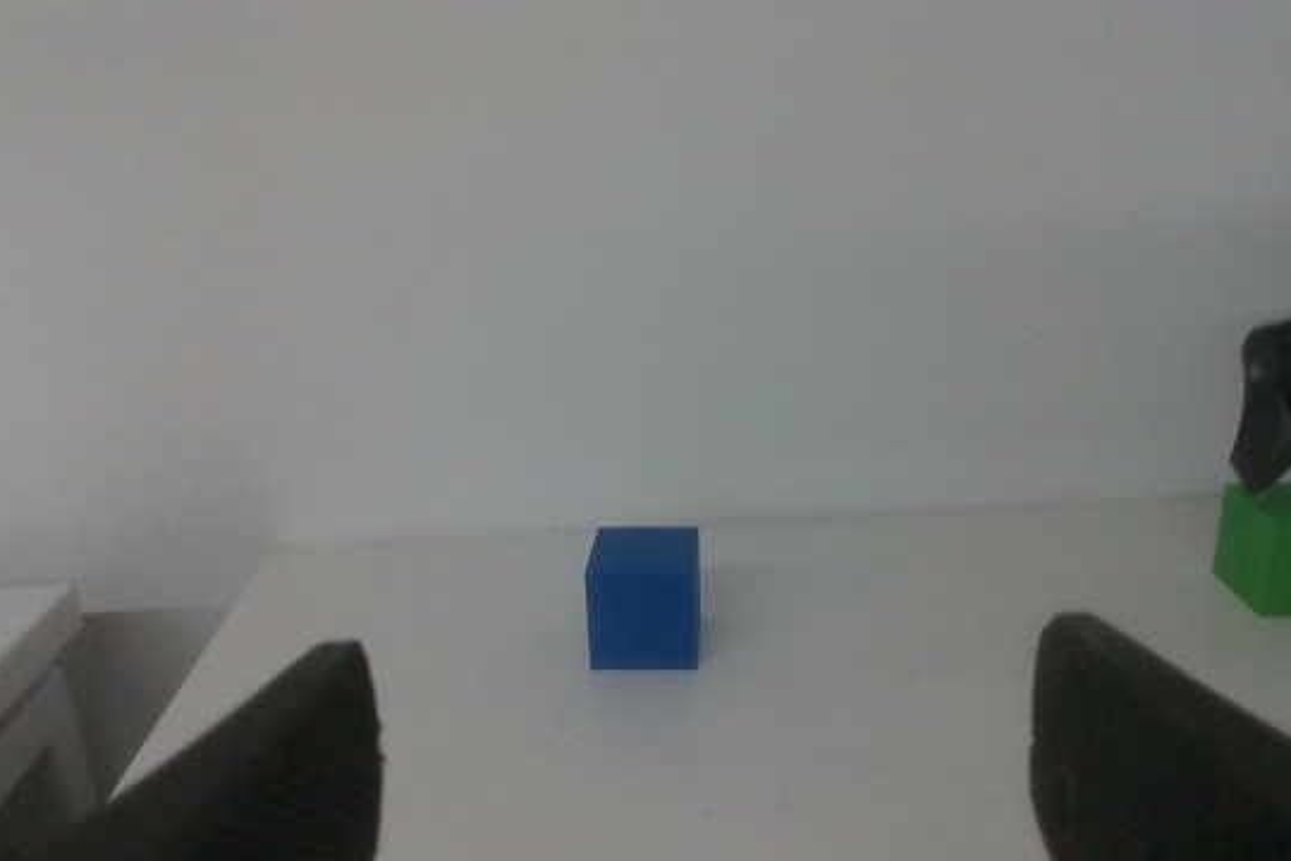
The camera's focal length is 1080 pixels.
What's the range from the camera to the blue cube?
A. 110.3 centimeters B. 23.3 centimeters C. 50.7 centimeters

C. 50.7 centimeters

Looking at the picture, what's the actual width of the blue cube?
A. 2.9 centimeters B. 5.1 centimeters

B. 5.1 centimeters

